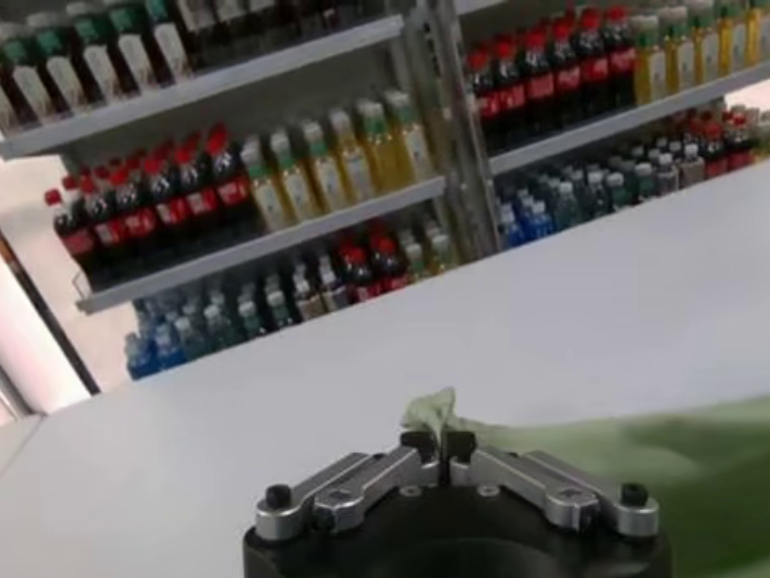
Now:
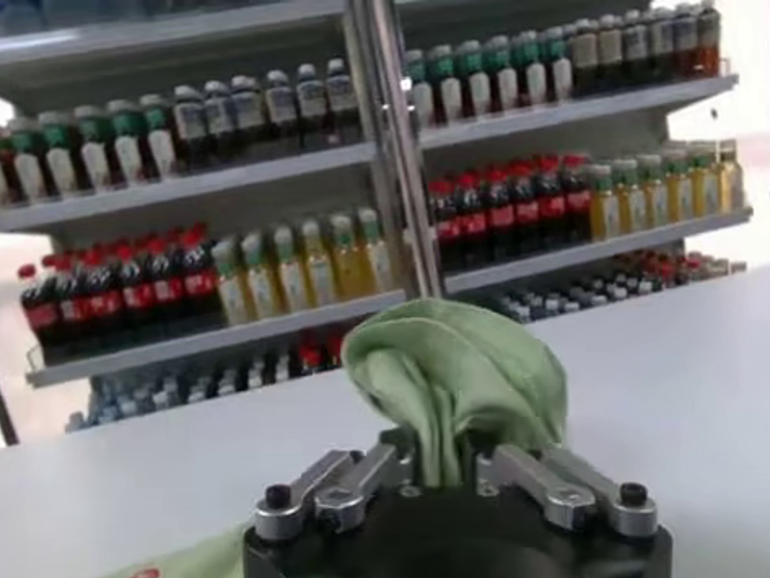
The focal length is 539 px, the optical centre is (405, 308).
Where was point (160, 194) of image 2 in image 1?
[175, 99]
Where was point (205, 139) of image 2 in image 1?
[216, 28]
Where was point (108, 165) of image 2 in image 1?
[115, 70]
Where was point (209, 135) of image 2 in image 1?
[219, 24]
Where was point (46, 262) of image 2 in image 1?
[68, 184]
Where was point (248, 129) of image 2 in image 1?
[260, 12]
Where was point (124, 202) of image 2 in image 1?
[138, 112]
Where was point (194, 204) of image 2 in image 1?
[206, 104]
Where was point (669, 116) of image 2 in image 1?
out of view
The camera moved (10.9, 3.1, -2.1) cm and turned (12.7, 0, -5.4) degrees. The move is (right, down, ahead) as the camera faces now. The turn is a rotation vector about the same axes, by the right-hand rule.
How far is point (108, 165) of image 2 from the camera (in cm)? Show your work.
Match in image 1: (115, 70)
Lens distortion: small
With the camera's turn undone = (115, 70) rotated by (-12.7, 0, 5.4) degrees = (153, 178)
Parallax in x = 153 - 108 = 45 px
Pixels from centre = 153 - 405 = -252 px
Depth = (focal length * move right - pixels from centre * move ahead) / parallax = (539 * 10.9 - (-252) * (-2.1)) / 45 = (5875.1 - 529.2) / 45 = 5345.9 / 45 = 118.8 cm
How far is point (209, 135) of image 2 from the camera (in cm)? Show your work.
Match in image 1: (219, 24)
Lens distortion: small
With the camera's turn undone = (219, 24) rotated by (-12.7, 0, 5.4) degrees = (255, 148)
Parallax in x = 255 - 209 = 46 px
Pixels from centre = 255 - 405 = -150 px
Depth = (focal length * move right - pixels from centre * move ahead) / parallax = (539 * 10.9 - (-150) * (-2.1)) / 46 = (5875.1 - 315) / 46 = 5560.1 / 46 = 120.9 cm
